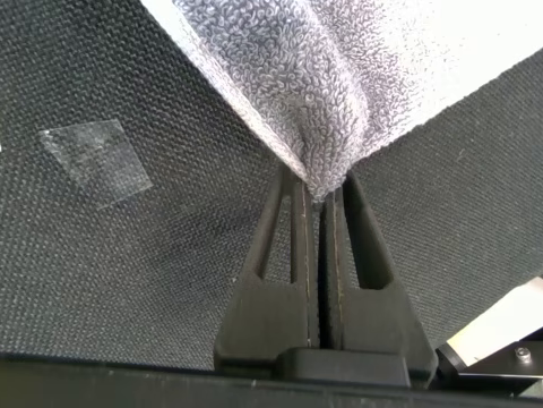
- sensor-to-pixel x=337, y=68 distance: 12.2cm.
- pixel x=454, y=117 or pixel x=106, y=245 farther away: Pixel x=454, y=117.
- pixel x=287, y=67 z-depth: 11.7cm.
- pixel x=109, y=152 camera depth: 10.2cm.
